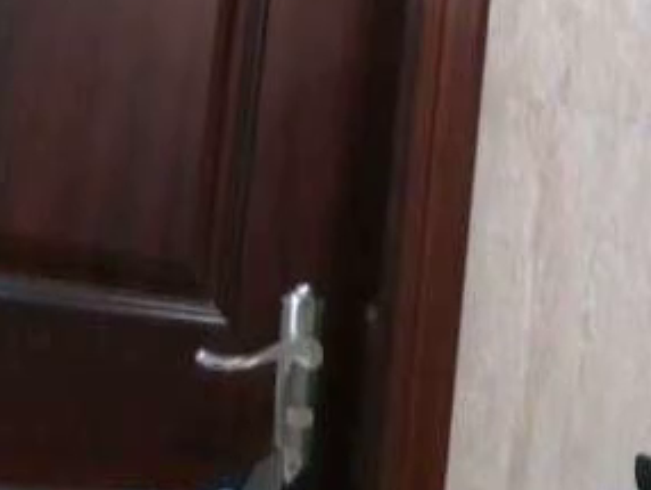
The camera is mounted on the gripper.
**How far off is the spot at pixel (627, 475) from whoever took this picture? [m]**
0.715

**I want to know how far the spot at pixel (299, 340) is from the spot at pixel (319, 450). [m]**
0.084

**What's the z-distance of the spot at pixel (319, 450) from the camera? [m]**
0.730

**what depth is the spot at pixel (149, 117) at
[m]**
0.702

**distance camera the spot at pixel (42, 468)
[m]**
0.680

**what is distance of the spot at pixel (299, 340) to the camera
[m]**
0.716

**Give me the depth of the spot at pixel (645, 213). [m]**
0.722

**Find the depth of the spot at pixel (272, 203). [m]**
0.729

